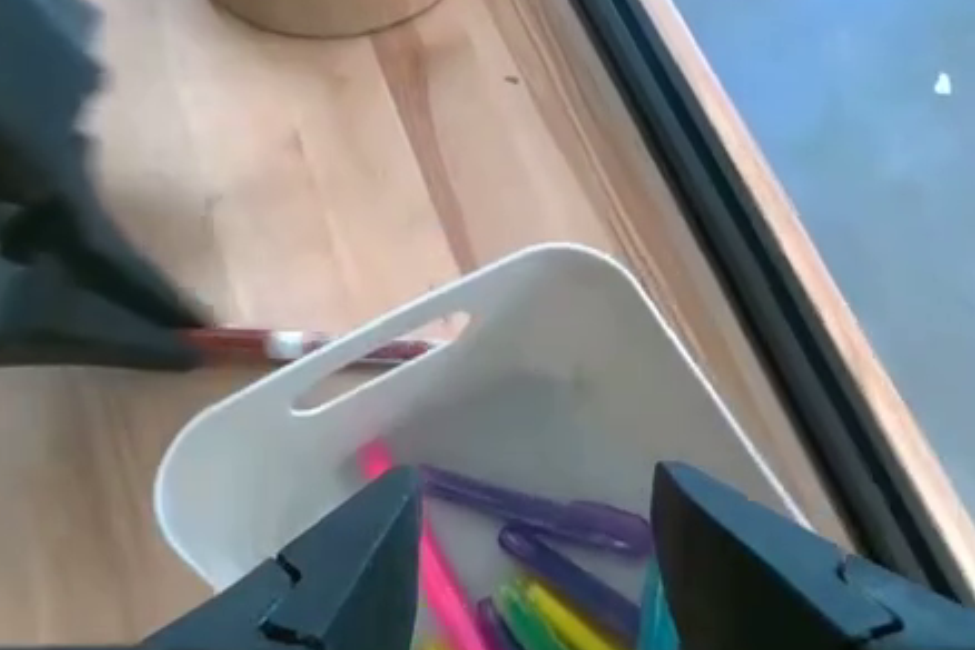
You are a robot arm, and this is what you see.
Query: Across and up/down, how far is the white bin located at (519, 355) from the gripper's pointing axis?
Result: Right by 5 millimeters and down by 31 millimeters
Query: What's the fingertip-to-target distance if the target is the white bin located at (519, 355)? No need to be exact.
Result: About 151 millimeters
